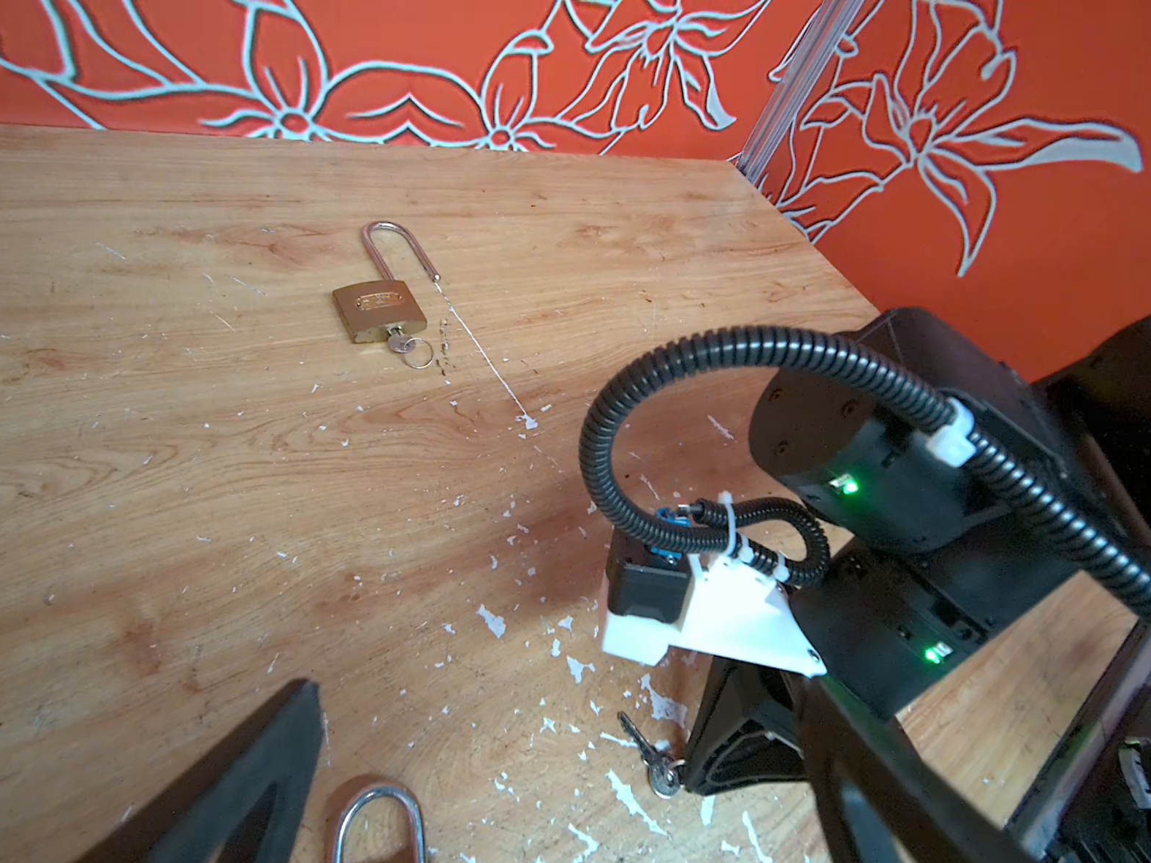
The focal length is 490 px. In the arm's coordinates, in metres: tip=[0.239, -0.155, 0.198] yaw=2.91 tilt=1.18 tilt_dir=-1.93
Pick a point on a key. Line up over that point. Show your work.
Key: at (648, 751)
Spot straight below the gripper: (442, 799)
Offset right in the image ≈ 0.108 m
Offset up in the image ≈ 0.020 m
Image right, in the arm's axes = (cos(yaw), sin(yaw)) = (cos(2.91), sin(2.91)) = (-0.973, 0.230)
Image up, in the arm's axes = (-sin(yaw), cos(yaw)) = (-0.230, -0.973)
Move = offset right × image right + offset up × image up = 0.108 × (-0.973, 0.230) + 0.020 × (-0.230, -0.973) = (-0.110, 0.005) m
Goal = tip + move = (0.239, -0.155) + (-0.110, 0.005) = (0.129, -0.150) m
Distance to move = √((-0.110)² + 0.005²) = 0.110 m
Lined up before the move (within 0.02 m)? 0.110 ≥ 0.02, so no
